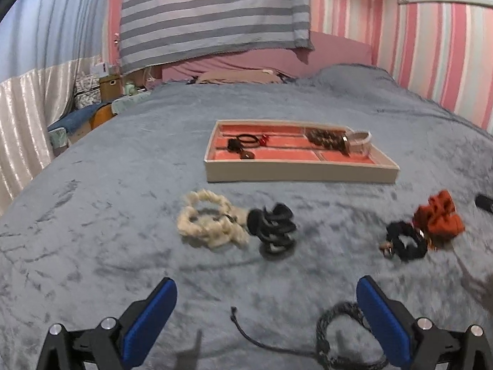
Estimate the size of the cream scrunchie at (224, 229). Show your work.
Physical size ≈ 7.9 cm
Edges: (182, 209), (248, 233)
Size in the image = √((248 − 182)² + (233 − 209)²) = 70 px
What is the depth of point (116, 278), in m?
0.177
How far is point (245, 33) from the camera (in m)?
1.406
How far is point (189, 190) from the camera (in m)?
0.300
